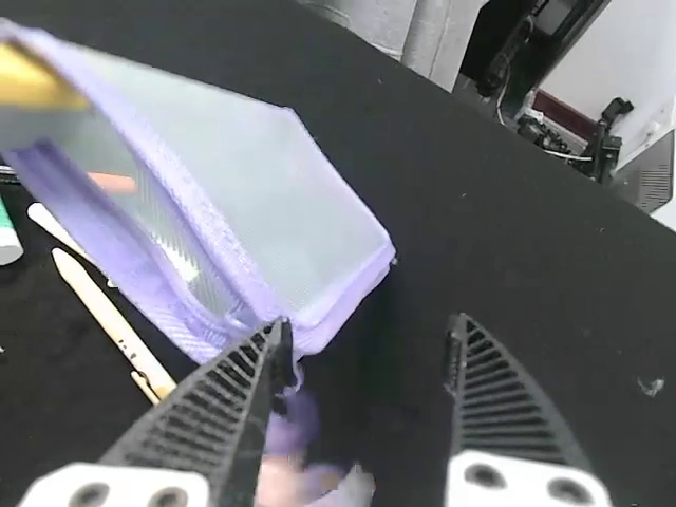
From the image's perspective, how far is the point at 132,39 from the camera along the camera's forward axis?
14.80 inches

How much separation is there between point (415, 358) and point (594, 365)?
13.6 centimetres

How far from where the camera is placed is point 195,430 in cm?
8.9

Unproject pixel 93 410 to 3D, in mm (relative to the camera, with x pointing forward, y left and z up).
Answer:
(246, 123, -82)

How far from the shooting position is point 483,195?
391 millimetres

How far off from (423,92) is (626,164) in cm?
142.5

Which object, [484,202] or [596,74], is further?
[596,74]

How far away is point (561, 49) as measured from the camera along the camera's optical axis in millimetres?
1590

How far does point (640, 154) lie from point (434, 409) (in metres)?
1.56

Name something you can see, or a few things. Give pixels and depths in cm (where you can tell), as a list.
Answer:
- pouch [211,201]
- tan pen [107,317]: 26.6 cm
- white pen [49,222]

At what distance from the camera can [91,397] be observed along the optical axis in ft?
0.82

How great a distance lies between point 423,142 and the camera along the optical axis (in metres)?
0.40

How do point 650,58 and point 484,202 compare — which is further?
point 650,58

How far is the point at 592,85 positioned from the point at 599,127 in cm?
16.4

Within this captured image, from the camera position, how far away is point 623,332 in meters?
0.36

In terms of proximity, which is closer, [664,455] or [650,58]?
[664,455]

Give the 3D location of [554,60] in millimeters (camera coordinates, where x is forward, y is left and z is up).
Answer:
(1619, -746, 638)

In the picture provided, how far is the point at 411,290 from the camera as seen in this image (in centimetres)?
33.0
